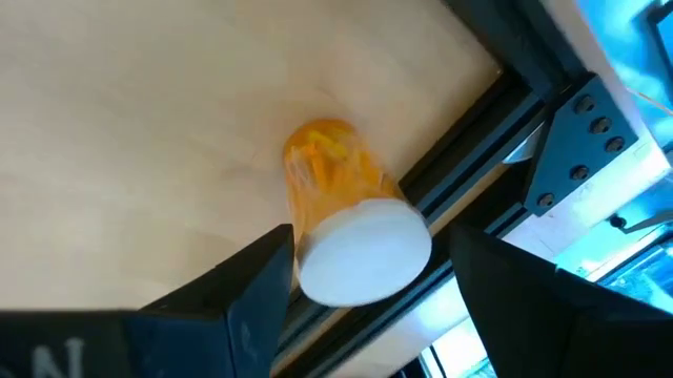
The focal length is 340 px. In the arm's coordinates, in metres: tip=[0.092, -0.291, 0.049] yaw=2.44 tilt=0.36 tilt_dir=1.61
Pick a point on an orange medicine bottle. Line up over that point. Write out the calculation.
Orange medicine bottle: at (337, 172)
Spot straight below the gripper: (369, 244)
Gap right in the picture: about -0.006 m
Gap up in the picture: about 0.015 m
Picture right, in the arm's axes = (cos(yaw), sin(yaw)) = (cos(2.44), sin(2.44)) = (-0.764, 0.645)
Picture up, in the arm's axes = (-sin(yaw), cos(yaw)) = (-0.645, -0.764)
Move = gap right * picture right + gap up * picture up = -0.006 * (-0.764, 0.645) + 0.015 * (-0.645, -0.764) = (-0.005, -0.015) m
Goal = tip + move = (0.092, -0.291) + (-0.005, -0.015) = (0.087, -0.306) m
Length of the move = sqrt((-0.005)^2 + (-0.015)^2) = 0.016 m
Lined up to begin with (within 0.02 m)? 0.016 < 0.02, so yes
